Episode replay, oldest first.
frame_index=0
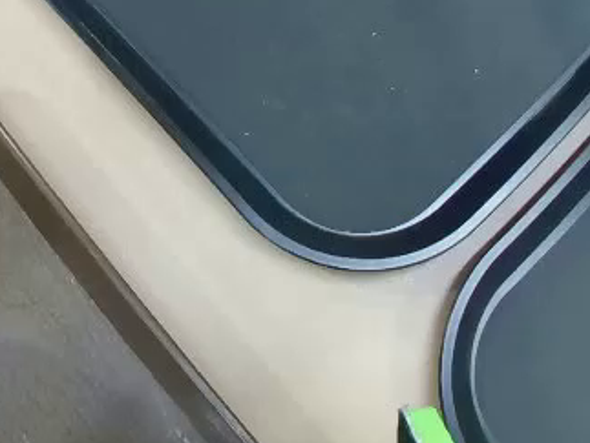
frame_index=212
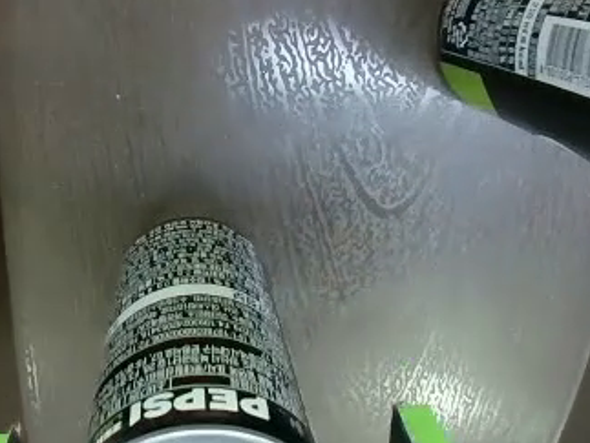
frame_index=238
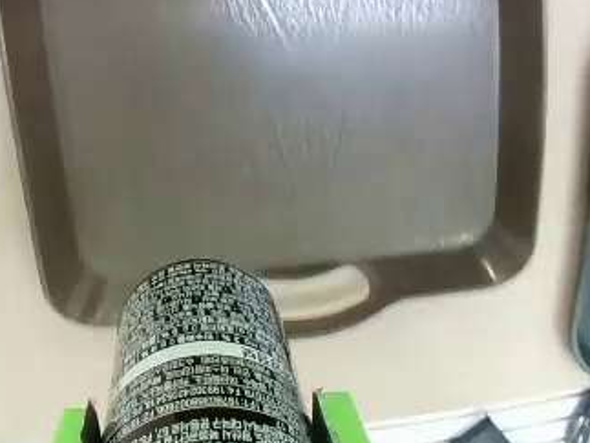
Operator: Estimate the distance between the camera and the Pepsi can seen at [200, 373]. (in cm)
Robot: 14.4 cm
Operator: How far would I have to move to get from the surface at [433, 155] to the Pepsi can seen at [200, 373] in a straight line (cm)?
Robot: 26.8 cm
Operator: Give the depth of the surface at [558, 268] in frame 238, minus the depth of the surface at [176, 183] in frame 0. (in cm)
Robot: 17.2 cm
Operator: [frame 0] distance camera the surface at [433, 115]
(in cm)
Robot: 25.3 cm
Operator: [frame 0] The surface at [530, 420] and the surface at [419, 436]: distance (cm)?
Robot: 13.5 cm
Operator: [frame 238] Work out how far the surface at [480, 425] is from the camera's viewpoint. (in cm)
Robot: 64.5 cm
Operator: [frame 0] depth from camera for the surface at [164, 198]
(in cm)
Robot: 25.0 cm
